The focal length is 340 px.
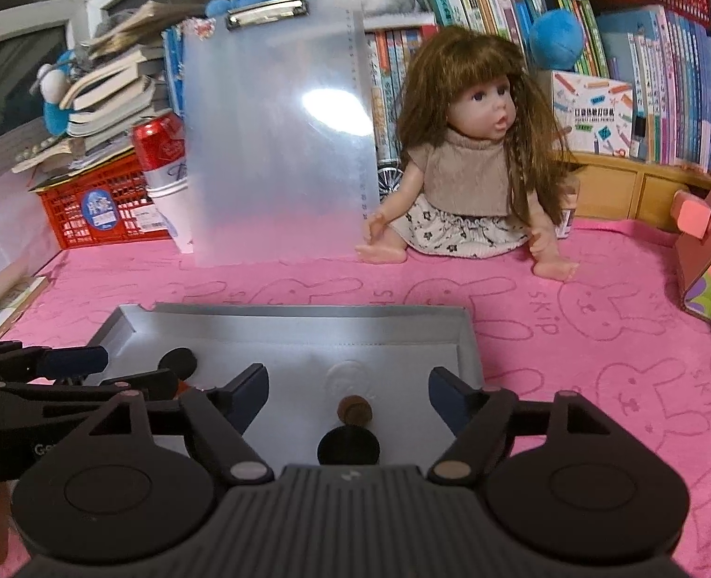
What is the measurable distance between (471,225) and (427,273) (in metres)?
0.07

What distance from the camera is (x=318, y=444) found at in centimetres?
19.0

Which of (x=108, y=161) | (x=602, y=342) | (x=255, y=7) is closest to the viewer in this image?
(x=602, y=342)

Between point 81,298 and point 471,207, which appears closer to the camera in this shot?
point 471,207

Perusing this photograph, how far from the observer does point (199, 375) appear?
240mm

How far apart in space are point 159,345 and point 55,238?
548 mm

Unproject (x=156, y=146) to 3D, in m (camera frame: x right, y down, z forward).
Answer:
(-0.229, -0.163, 0.331)

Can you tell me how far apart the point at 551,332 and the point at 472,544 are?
24.9 cm

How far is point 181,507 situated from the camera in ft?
0.14

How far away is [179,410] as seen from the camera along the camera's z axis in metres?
0.08

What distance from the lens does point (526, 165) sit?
0.29 m

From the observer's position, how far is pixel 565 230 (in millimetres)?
343

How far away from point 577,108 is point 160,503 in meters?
0.47

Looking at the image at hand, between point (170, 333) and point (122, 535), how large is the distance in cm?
27.6

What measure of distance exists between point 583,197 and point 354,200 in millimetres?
287

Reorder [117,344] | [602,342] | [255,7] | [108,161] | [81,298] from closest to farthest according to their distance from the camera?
[602,342] < [117,344] < [255,7] < [81,298] < [108,161]

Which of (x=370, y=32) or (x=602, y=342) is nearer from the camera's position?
(x=602, y=342)

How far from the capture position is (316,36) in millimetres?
321

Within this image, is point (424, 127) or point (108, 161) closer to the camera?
point (424, 127)

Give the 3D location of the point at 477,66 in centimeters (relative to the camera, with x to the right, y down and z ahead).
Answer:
(10.2, -18.5, 23.5)

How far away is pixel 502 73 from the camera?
9.39 inches

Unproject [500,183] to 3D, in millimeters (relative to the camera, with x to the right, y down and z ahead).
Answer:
(140, -101, 304)

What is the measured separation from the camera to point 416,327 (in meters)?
0.24
